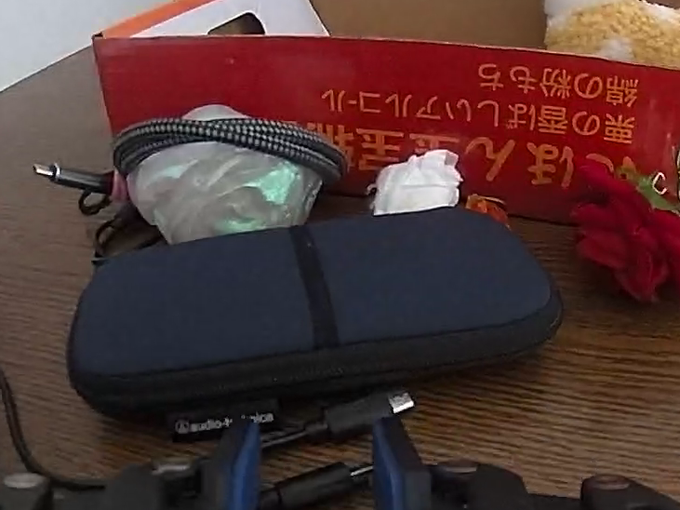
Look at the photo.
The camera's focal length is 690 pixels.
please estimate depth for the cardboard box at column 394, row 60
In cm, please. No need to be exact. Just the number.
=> 25
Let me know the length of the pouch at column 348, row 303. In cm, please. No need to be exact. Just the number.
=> 14
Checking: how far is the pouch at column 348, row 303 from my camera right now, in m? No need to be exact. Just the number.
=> 0.18
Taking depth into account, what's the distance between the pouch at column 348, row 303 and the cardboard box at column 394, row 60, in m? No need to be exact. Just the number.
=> 0.11
